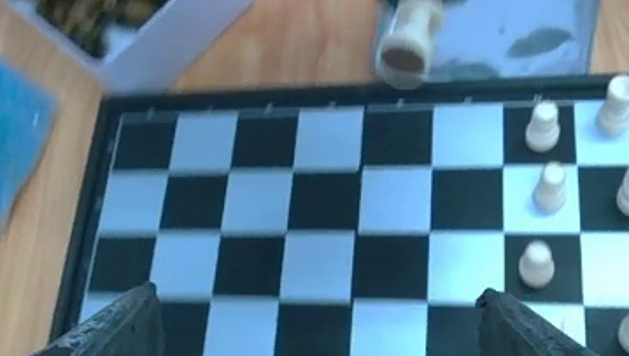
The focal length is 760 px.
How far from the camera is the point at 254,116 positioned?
16.65 inches

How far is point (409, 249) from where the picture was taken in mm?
370

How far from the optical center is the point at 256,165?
409mm

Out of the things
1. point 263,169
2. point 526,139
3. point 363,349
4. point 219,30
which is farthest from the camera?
point 219,30

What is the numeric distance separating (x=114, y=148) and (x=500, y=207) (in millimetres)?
217

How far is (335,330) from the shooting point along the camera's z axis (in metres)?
0.360

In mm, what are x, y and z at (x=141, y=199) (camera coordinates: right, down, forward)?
(-95, 12, 416)

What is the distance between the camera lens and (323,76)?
0.450m

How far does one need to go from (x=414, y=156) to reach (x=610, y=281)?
11.3 cm

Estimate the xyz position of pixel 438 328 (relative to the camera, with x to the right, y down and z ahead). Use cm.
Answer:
(5.8, 7.0, 34.9)

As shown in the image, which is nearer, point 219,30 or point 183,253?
point 183,253

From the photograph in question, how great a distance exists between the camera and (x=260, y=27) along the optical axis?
47.6cm

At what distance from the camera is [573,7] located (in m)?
0.432

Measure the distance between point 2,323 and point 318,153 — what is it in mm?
203

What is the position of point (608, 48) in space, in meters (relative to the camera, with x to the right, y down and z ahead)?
(0.162, -0.071, 0.418)

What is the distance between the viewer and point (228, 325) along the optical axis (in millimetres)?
373

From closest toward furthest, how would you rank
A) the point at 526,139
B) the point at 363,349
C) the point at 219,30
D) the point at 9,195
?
the point at 363,349, the point at 526,139, the point at 9,195, the point at 219,30

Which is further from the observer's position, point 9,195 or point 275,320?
point 9,195

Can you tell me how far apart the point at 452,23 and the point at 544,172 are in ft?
0.436

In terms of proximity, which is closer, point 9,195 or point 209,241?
point 209,241

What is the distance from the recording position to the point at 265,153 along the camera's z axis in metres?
0.411

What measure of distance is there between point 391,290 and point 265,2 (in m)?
0.215

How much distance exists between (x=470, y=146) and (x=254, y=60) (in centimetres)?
15.1
